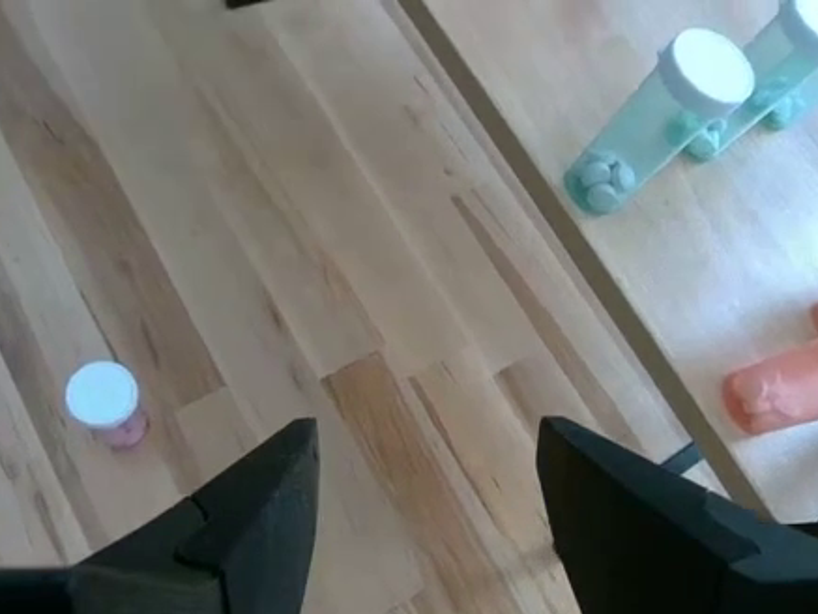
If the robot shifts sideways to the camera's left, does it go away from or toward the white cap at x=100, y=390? Toward
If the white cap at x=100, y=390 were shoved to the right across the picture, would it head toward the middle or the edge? The middle
